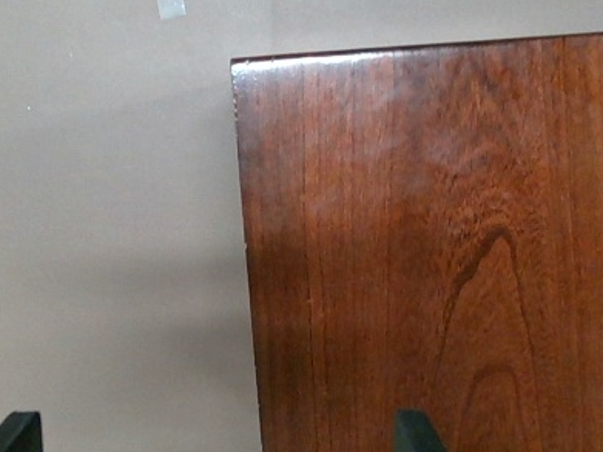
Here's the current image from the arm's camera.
1. Next, the distance between the point at column 119, row 387 and the point at column 427, row 28. Give it in metres. Number only.
0.459
2. Next, the distance between the point at column 252, row 37 and the point at column 506, row 449. Give it in metres. Number only.
0.390
3. Next, the distance between the point at column 429, row 219 and the point at column 204, row 107. Give it in metres. Number only.
0.268
4. the depth at the point at column 252, row 37? Give it in metres. Number only.
0.542
5. At what distance from the camera does the point at column 201, row 292 appear? Give it in metres. Number only.
0.583
6. Tell me the distance from the viewpoint to the point at column 204, row 107. Give it in metres. Number only.
0.550
